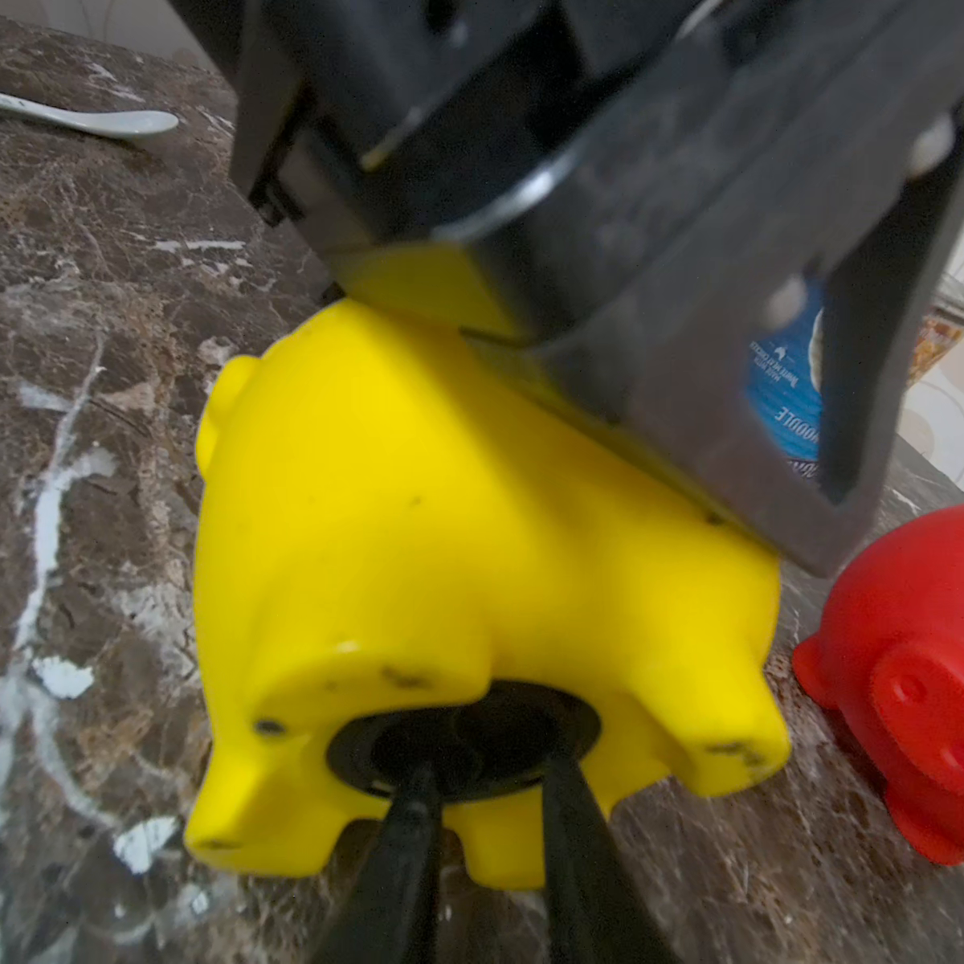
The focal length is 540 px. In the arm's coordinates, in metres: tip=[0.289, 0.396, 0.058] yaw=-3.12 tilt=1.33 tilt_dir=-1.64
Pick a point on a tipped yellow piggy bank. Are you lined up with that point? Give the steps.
Tipped yellow piggy bank: at (430, 535)
Spot straight below the gripper: (492, 787)
Gap right in the image ≈ -0.026 m
Gap up in the image ≈ 0.009 m
Image right, in the arm's axes = (cos(yaw), sin(yaw)) = (cos(-3.12), sin(-3.12)) = (-1.000, -0.022)
Image up, in the arm's axes = (-sin(yaw), cos(yaw)) = (0.022, -1.000)
Move = gap right * image right + gap up * image up = -0.026 * (-1.000, -0.022) + 0.009 * (0.022, -1.000) = (0.026, -0.008) m
Target = tip + move = (0.289, 0.396) + (0.026, -0.008) = (0.315, 0.388) m
Distance to move = sqrt(0.026^2 + (-0.008)^2) = 0.027 m
Lined up (within 0.02 m)? 0.027 >= 0.02, so no
